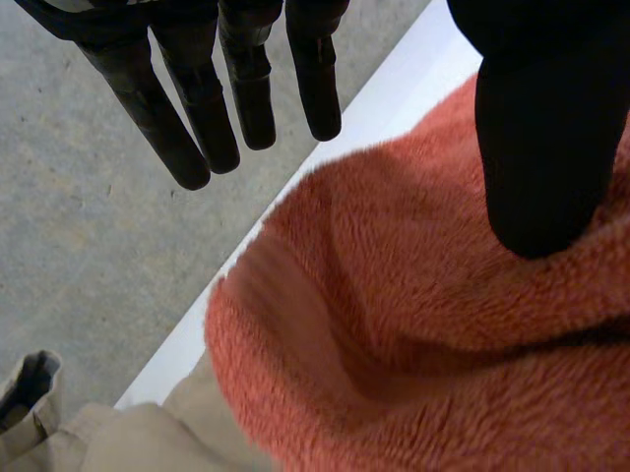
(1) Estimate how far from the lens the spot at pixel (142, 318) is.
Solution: About 46.0 centimeters.
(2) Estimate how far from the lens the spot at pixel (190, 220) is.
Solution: About 47.5 centimeters.
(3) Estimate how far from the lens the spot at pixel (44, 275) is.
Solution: About 40.5 centimeters.
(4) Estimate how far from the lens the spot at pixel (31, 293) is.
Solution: About 40.1 centimeters.
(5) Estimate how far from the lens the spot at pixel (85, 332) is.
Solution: About 43.1 centimeters.
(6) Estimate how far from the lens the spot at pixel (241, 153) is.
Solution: About 49.8 centimeters.
